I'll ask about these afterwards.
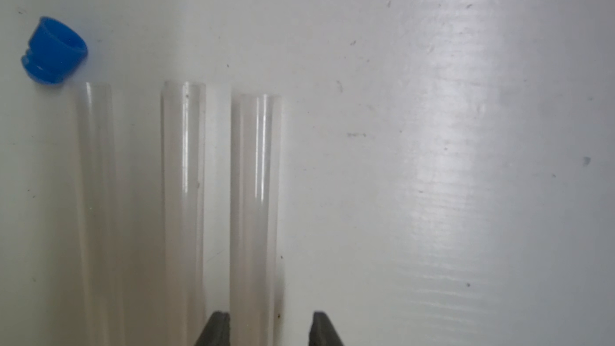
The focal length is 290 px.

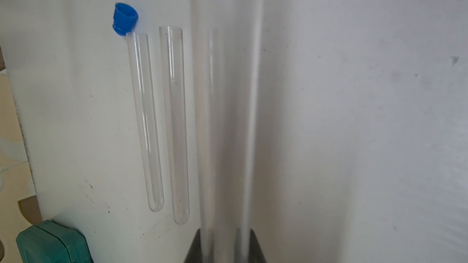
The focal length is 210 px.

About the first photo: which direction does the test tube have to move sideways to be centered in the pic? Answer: right
